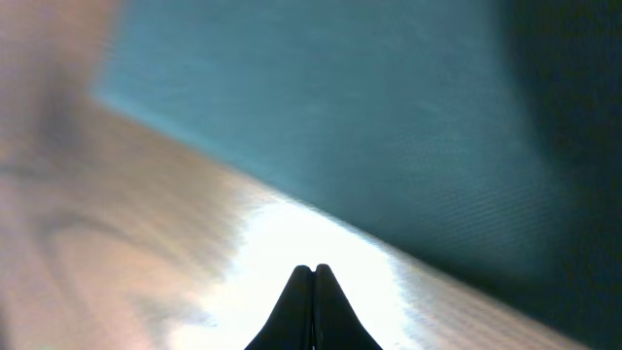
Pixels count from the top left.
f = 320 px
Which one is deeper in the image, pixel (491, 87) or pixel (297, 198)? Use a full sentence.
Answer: Out of pixel (297, 198) and pixel (491, 87), the one further from the camera is pixel (297, 198).
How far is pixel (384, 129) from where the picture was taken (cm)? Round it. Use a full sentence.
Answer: The range from the camera to pixel (384, 129) is 14 cm.
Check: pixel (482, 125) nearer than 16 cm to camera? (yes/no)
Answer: yes
